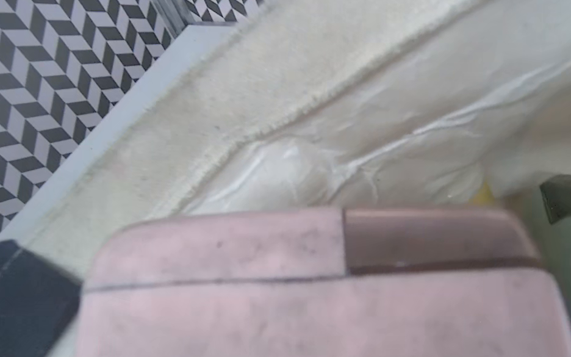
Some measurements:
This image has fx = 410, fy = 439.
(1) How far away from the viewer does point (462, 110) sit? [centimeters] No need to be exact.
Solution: 11
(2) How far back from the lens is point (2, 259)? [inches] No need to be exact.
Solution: 4
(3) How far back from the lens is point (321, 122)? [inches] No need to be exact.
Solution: 4
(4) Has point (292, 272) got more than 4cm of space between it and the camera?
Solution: Yes.
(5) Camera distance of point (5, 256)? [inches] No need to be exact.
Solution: 4
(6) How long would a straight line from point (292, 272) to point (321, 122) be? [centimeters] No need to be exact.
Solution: 5
